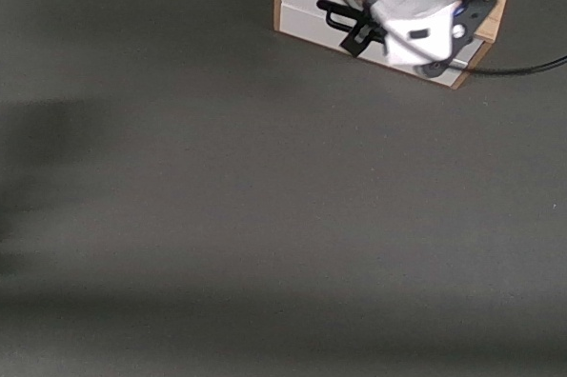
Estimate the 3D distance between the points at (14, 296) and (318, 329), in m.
0.49
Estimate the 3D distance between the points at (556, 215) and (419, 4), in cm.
66.1
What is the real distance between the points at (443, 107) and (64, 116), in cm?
67.2
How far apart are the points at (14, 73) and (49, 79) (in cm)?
6.7
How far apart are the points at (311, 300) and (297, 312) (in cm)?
2.9
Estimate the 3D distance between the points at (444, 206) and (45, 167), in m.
0.68
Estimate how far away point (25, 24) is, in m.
1.18
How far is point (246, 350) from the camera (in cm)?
96.8
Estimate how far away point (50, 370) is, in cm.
96.7
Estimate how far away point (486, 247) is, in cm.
100.2
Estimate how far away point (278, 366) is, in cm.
95.9
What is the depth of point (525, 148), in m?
1.06
